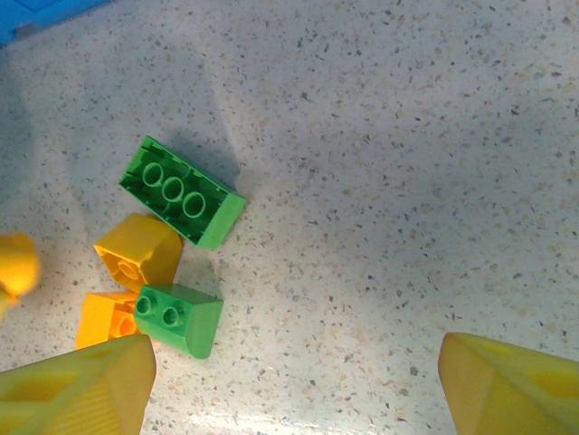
If y increases upward from the bottom of the image, is the y of the short green brick at (179, 317) minus the y of the long green brick at (181, 192) negative or positive? -> Negative
Laying a cloth over one half of the frame, left or right, which half leaves the orange brick at (104, 317) uncovered? -> Right
Were the photo reflected across its horizontal midline, where would the short green brick at (179, 317) end up, right or left? -> Left
Should someone push the short green brick at (179, 317) leftward, as the camera sees it, to bring it within the gripper's reach? -> No
